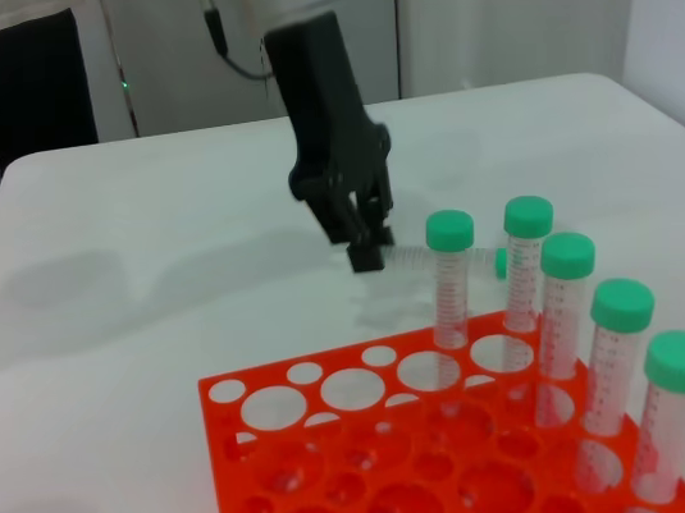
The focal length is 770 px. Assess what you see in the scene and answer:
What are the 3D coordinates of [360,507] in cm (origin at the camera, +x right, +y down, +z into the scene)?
(0.7, 10.1, 31.2)

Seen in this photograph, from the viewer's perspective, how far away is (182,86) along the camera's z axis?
2.026 metres

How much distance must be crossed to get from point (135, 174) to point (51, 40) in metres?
0.683

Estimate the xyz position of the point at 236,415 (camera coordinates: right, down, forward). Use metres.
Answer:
(-0.049, 0.073, 0.354)

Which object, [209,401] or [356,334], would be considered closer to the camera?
[209,401]

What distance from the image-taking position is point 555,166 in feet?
2.214

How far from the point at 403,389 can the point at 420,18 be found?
52.27 inches

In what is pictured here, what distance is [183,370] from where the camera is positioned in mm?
472

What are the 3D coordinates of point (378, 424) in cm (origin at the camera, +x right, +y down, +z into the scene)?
(1.6, 7.7, 35.3)

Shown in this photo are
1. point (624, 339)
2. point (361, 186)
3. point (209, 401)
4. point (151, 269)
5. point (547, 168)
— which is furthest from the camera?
point (547, 168)

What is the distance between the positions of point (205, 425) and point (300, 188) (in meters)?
0.163

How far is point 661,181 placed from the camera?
0.641 meters

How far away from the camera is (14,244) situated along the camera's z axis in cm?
61.1

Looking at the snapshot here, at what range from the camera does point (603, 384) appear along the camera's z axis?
313mm

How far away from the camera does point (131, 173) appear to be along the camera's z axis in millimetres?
708

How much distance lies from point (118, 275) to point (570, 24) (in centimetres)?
72.5

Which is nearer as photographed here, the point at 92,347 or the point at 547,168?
the point at 92,347

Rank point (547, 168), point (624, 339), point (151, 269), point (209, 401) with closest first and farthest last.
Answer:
point (624, 339), point (209, 401), point (151, 269), point (547, 168)

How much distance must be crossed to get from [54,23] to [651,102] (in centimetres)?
93.2

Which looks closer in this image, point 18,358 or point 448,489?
point 448,489

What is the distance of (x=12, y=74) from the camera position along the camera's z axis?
4.057ft

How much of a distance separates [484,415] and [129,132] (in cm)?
192.1

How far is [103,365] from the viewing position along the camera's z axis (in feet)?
1.578
